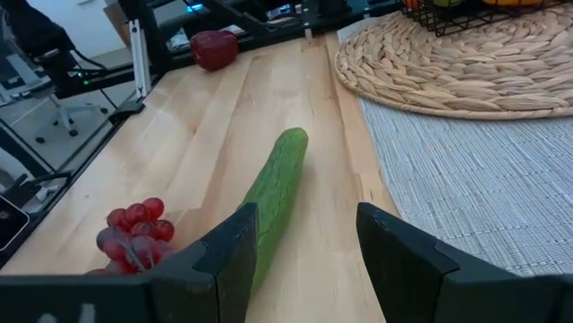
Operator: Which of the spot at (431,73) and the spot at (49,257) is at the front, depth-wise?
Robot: spot at (49,257)
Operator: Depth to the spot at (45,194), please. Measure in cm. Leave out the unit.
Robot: 33.7
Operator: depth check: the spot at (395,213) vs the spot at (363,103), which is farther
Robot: spot at (363,103)
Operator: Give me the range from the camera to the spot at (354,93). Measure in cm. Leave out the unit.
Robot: 34.6
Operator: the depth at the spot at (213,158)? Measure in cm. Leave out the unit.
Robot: 31.9
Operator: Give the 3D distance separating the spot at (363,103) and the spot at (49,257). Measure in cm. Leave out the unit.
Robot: 34.5
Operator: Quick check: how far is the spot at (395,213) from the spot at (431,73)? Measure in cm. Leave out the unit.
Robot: 19.0
